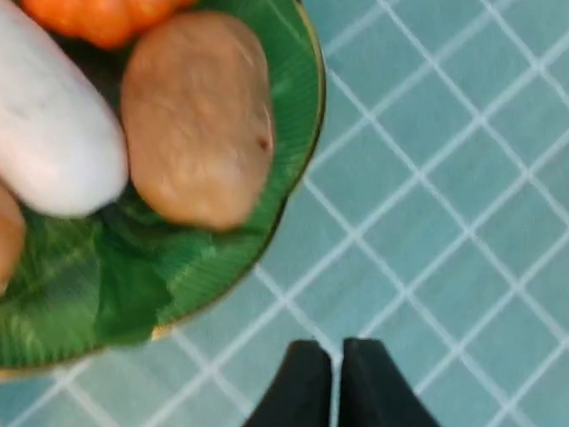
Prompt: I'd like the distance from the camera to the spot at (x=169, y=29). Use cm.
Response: 31.8 centimetres

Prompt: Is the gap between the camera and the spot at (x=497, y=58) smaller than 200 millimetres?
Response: no

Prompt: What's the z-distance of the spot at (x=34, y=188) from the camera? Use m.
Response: 0.304 metres

